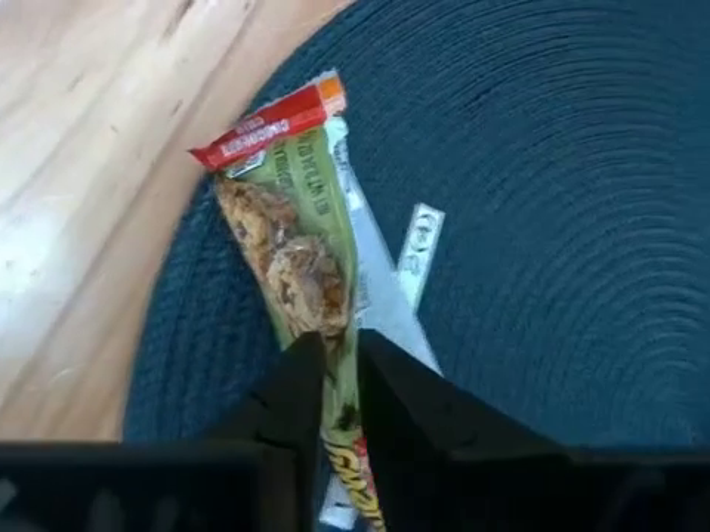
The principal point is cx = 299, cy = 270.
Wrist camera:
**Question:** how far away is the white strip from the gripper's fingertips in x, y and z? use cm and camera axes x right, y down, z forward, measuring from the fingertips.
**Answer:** [2.7, -2.7, 3.8]

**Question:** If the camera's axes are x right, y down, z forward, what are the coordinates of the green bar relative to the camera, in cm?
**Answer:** [-0.1, -0.4, 11.7]

